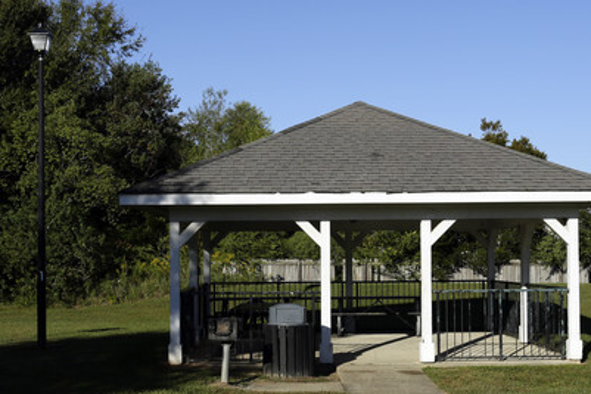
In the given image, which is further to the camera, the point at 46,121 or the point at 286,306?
the point at 46,121

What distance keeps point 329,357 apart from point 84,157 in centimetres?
2128

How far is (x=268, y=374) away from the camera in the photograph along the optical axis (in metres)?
14.0

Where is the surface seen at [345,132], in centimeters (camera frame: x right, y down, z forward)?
(100, -130, 1767)

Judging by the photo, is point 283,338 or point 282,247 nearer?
point 283,338

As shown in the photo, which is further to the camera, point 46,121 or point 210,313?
point 46,121

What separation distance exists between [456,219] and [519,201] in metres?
1.16

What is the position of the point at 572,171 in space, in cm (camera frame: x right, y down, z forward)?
(500, -45, 1587)

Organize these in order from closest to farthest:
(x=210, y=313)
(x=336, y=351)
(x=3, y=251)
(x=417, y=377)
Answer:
(x=417, y=377), (x=336, y=351), (x=210, y=313), (x=3, y=251)

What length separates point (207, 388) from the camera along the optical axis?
12.6 m

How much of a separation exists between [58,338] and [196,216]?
636cm

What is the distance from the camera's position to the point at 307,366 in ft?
45.1

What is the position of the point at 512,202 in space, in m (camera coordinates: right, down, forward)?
(3.79, 0.10, 15.42)

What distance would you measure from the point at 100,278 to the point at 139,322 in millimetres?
9217

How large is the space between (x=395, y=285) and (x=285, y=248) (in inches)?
246

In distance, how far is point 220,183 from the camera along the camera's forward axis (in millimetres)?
15258

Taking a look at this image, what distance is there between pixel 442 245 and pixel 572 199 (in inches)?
921

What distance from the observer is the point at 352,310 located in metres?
20.6

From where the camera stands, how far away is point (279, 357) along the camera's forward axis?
13.9m

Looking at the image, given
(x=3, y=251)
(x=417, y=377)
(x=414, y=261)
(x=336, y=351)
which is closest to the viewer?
(x=417, y=377)

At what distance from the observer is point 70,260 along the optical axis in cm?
3166

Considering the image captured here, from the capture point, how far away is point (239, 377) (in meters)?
14.0

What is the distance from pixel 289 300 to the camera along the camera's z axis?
19.7 metres
